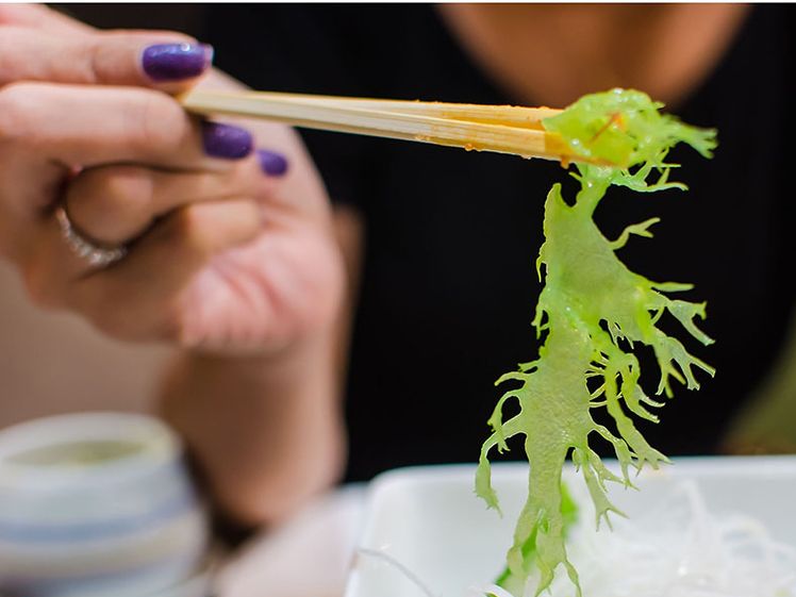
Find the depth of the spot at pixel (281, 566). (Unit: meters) I'd say 0.530 m.
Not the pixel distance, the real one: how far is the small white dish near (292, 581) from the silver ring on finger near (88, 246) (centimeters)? Just about 16.4 cm.
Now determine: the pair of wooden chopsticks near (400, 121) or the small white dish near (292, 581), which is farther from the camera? That's the small white dish.
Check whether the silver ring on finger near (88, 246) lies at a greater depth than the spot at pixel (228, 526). no
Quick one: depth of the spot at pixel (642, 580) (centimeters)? About 38.4 cm.
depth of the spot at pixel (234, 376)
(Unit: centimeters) Roughly 59.4 cm from the viewpoint.
